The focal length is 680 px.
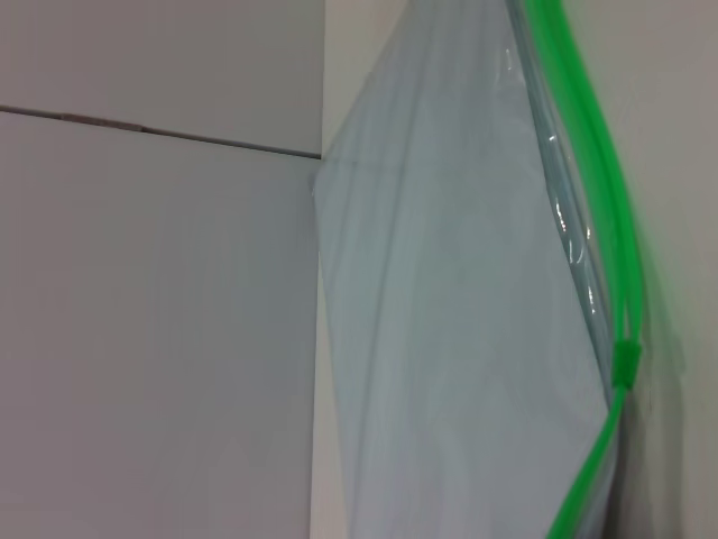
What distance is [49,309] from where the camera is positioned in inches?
15.25

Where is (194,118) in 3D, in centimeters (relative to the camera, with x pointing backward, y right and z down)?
(-42.9, -9.8, -9.6)

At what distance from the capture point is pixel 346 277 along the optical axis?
419 millimetres

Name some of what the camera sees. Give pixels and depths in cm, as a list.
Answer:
- zipper (595,168): 23.8 cm
- bag (449,314): 32.2 cm
- small slider (625,363): 22.1 cm

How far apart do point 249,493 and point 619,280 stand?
0.285 m

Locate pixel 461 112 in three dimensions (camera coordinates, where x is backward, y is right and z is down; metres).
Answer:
(-0.320, 0.051, -0.074)

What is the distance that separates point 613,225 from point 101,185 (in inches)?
11.59

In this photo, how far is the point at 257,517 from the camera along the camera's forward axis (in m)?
0.427

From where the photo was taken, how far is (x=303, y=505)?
44.0cm

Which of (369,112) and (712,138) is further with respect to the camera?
(369,112)

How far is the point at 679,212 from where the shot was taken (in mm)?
208

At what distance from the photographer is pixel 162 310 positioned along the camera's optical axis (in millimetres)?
414

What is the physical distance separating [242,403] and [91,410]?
0.290 feet

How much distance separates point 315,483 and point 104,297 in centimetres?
17.5

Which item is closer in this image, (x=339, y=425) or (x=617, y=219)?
(x=617, y=219)

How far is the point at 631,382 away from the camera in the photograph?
0.715ft

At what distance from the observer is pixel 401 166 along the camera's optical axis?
1.196 feet

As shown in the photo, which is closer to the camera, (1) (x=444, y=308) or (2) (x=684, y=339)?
(2) (x=684, y=339)
